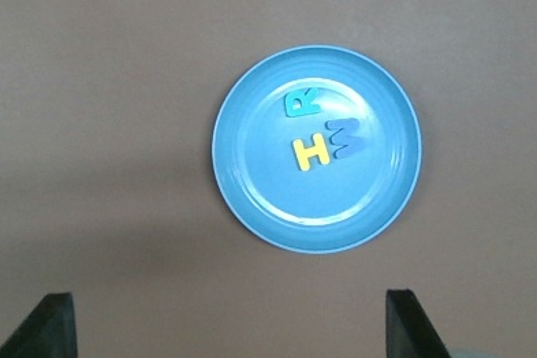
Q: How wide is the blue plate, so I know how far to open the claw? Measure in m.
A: 0.199
